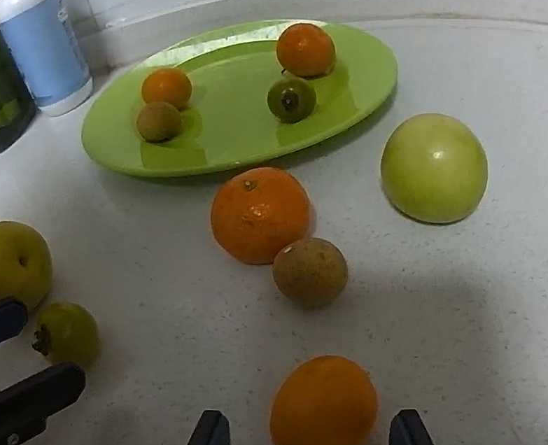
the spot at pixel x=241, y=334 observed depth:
0.167 metres
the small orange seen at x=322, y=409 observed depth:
0.114 metres
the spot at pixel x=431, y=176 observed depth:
0.169 metres
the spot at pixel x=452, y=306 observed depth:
0.159 metres
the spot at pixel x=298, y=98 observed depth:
0.241 metres
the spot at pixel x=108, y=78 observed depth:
0.400 metres
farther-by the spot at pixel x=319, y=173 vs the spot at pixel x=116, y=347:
0.055 metres
